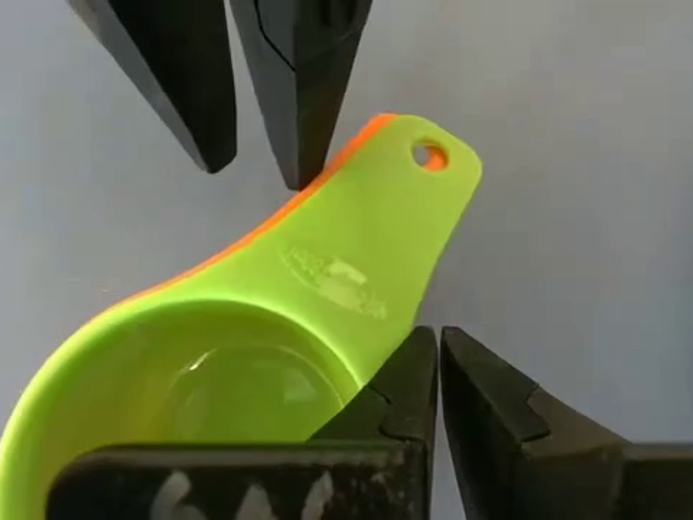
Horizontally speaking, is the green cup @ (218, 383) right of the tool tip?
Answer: no
